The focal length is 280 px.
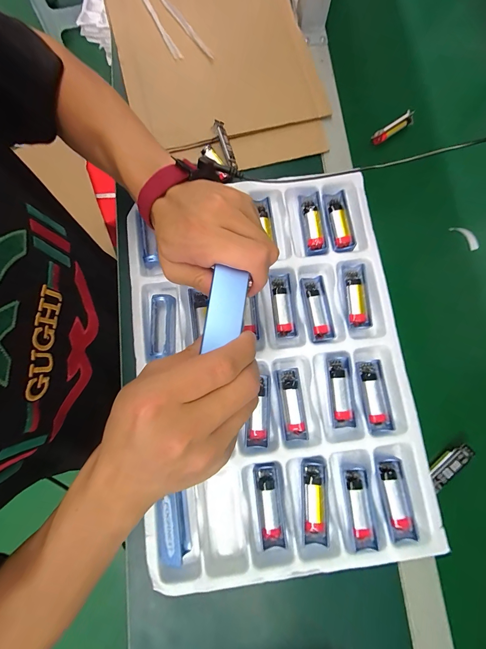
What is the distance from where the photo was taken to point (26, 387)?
227mm

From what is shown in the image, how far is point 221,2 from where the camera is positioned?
461mm

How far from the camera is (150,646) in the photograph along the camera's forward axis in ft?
0.960

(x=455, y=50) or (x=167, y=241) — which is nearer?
(x=167, y=241)

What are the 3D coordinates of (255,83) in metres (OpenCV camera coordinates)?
(0.018, -0.358, 0.420)

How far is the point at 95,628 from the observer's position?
3.374ft

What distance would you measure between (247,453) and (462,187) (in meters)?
0.789

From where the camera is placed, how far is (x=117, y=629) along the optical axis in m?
1.014

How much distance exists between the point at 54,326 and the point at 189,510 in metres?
0.244

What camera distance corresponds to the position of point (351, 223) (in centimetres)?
37.0

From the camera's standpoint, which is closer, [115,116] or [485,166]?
[115,116]

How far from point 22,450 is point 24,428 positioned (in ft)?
0.080

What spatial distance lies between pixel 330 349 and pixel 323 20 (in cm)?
50.1

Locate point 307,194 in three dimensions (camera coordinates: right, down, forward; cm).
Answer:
(8.5, -17.1, 37.2)

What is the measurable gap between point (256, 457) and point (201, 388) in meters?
0.202

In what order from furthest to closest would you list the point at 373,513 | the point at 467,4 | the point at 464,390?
the point at 464,390
the point at 467,4
the point at 373,513

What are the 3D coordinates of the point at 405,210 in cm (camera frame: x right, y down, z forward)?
(45.3, -31.8, 78.8)

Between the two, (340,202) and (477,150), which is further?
(477,150)

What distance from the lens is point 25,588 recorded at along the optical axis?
18.6 cm

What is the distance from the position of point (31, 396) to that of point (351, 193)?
1.381 feet

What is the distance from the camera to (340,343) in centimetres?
34.1

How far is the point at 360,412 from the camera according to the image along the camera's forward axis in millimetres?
324

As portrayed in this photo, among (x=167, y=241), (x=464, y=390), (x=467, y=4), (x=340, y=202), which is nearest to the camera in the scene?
(x=167, y=241)
